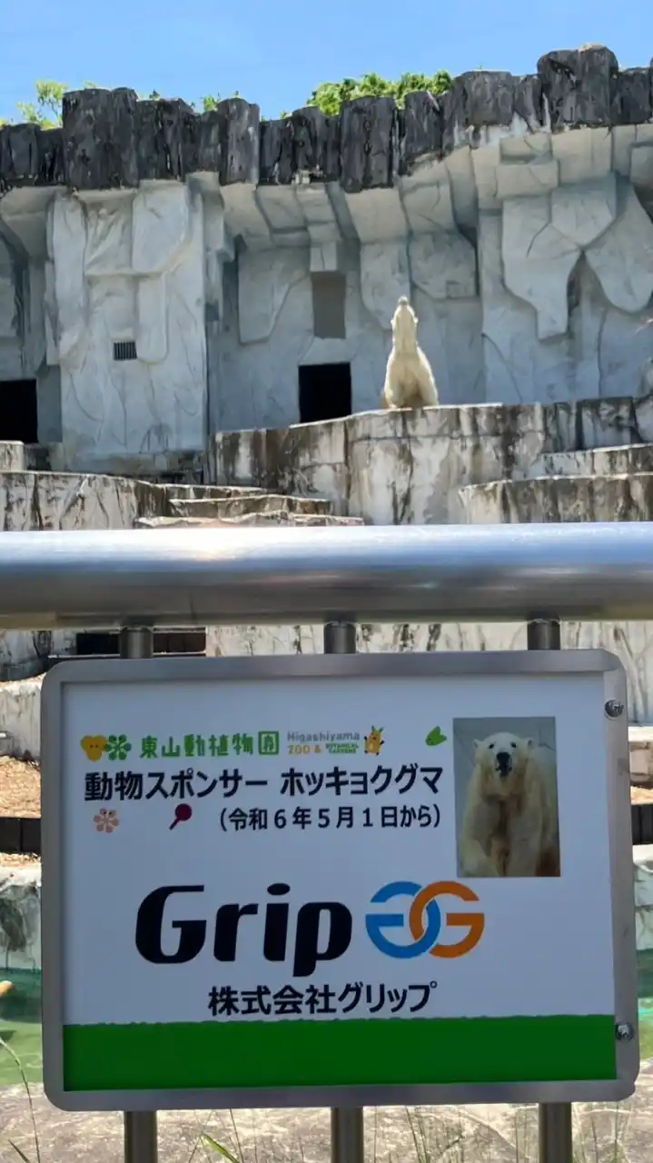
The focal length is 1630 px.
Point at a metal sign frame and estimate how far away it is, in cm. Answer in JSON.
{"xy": [344, 669], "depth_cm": 123.5}
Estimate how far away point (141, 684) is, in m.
1.245
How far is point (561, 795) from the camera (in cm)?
123.7
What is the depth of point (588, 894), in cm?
123.3
